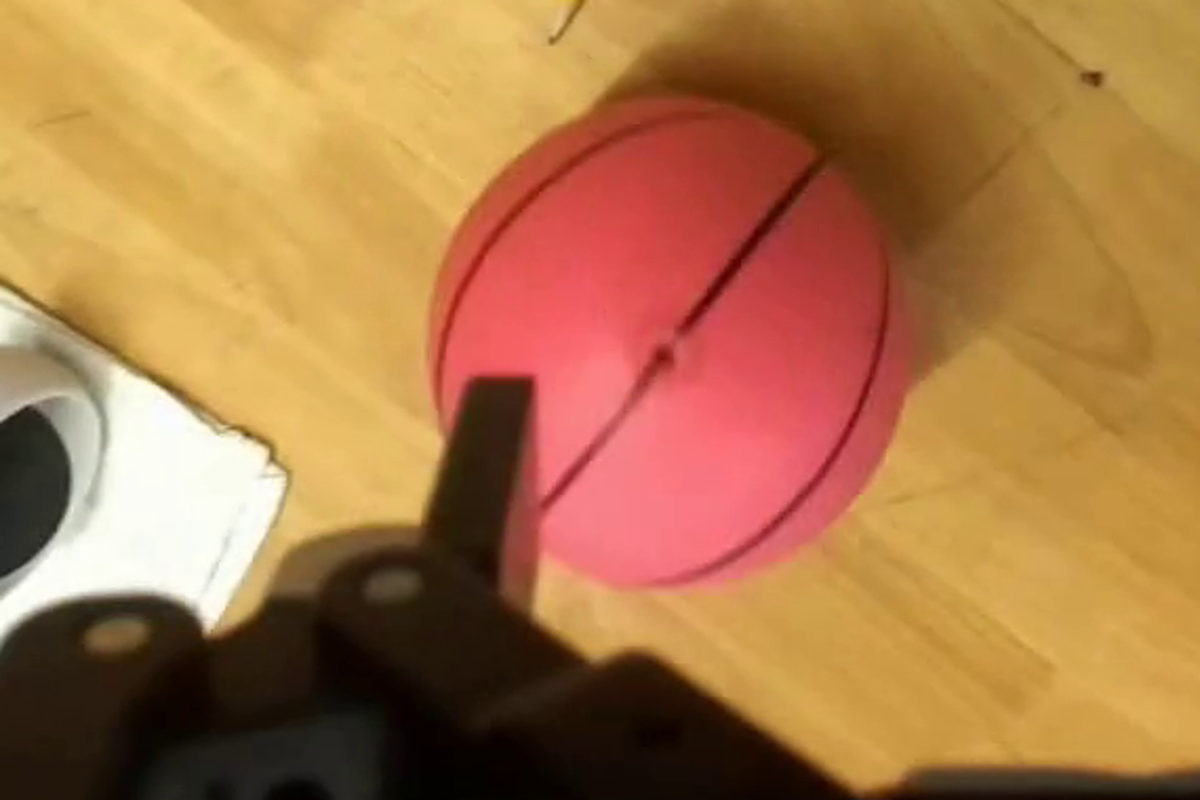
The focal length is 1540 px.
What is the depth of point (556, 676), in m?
0.10
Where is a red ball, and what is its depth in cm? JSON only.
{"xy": [670, 253], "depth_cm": 31.9}
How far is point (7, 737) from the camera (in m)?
0.10
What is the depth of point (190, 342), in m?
0.51
